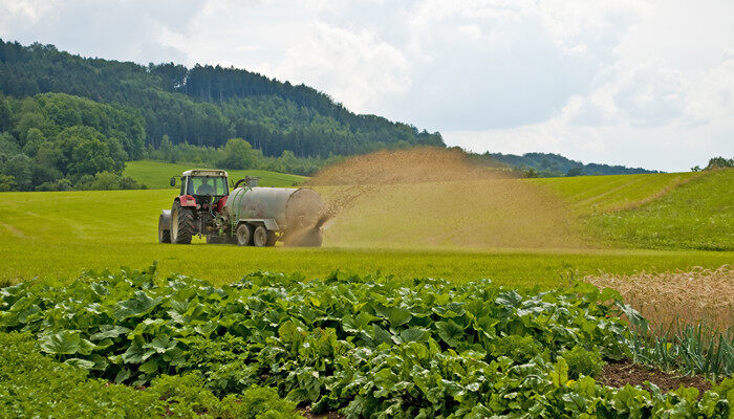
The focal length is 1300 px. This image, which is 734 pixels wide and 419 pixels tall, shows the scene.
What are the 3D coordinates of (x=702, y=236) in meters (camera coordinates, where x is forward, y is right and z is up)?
(57.12, 14.67, -1.17)

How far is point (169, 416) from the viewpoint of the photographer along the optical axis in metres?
10.5

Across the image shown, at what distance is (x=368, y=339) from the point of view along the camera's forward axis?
39.8 ft

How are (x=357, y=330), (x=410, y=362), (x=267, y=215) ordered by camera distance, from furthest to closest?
(x=267, y=215), (x=357, y=330), (x=410, y=362)

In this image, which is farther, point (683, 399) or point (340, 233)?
point (340, 233)

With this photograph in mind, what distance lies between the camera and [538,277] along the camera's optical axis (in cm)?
2987

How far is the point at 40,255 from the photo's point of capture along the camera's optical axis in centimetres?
4037

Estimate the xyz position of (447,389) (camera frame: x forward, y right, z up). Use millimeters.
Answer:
(9445, 581, -1302)

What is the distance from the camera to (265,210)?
45656 mm

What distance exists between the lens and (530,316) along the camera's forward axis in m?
12.8

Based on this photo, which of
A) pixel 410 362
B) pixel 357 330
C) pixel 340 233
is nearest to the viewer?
pixel 410 362

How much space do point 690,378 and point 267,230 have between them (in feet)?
112

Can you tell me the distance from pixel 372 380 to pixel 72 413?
230 cm

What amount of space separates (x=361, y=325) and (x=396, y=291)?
107 inches

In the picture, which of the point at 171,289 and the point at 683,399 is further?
the point at 171,289

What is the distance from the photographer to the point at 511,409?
29.2 feet

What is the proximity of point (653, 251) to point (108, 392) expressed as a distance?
42.2 meters

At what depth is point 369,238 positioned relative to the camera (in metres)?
57.6

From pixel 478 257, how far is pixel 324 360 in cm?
2857

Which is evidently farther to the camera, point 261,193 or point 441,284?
point 261,193

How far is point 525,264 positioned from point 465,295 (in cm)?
2007

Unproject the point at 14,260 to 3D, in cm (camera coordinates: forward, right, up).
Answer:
(3725, -1008, -145)

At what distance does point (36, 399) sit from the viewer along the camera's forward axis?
998 centimetres
